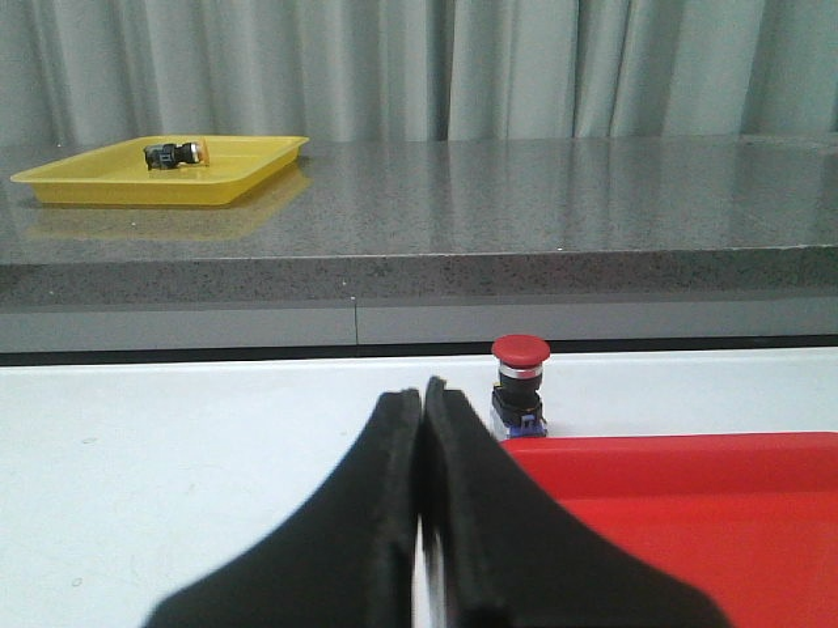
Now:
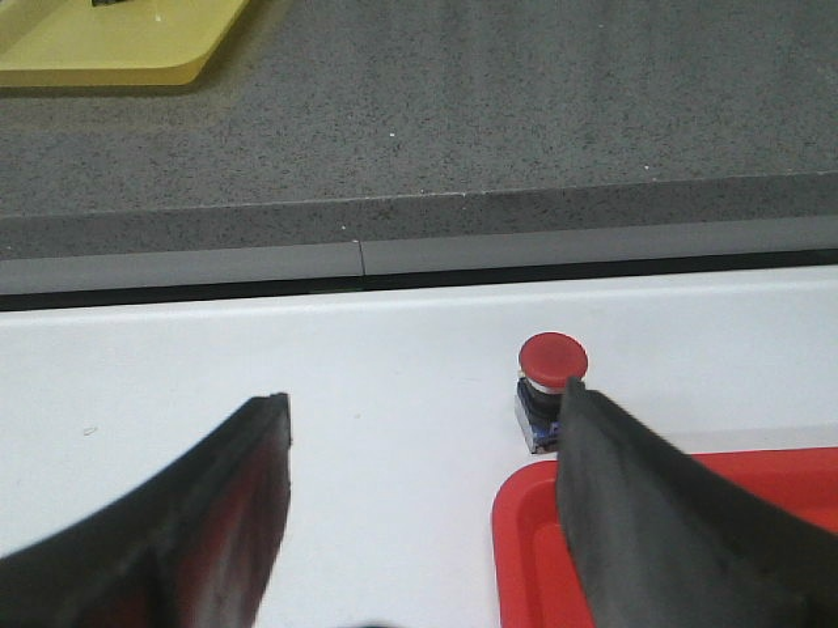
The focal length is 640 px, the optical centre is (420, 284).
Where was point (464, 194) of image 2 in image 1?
[447, 255]
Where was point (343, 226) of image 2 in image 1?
[344, 282]
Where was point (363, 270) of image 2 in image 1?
[356, 336]
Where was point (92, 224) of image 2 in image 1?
[130, 271]
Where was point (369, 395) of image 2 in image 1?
[356, 419]
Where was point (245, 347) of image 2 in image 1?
[244, 388]
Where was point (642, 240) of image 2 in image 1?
[598, 314]
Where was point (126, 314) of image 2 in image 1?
[136, 367]
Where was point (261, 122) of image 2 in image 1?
[281, 222]
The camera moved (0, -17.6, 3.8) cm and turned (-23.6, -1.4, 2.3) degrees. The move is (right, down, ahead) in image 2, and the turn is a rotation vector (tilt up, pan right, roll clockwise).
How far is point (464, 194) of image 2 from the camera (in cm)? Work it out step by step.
Match in image 1: (447, 255)
Lens distortion: small
Without the rotation = (447, 255) rotated by (23.6, 1.4, -2.3) degrees = (460, -33)
Parallax in y = -33 - 194 = -227 px
Pixels from centre = -33 - 284 = -317 px
Depth = (focal length · move down - pixels from centre · move ahead) / parallax = (640 · (-17.6) - (-317) · 3.8) / (-227) = (-11264 - (-1204.6)) / (-227) = -10059.4 / (-227) = 44.3 cm
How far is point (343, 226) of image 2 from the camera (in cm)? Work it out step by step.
Match in image 1: (344, 282)
Lens distortion: small
Without the rotation = (344, 282) rotated by (23.6, 1.4, -2.3) degrees = (348, 6)
Parallax in y = 6 - 226 = -220 px
Pixels from centre = 6 - 284 = -278 px
Depth = (focal length · move down - pixels from centre · move ahead) / parallax = (640 · (-17.6) - (-278) · 3.8) / (-220) = (-11264 - (-1056.4)) / (-220) = -10207.6 / (-220) = 46.4 cm
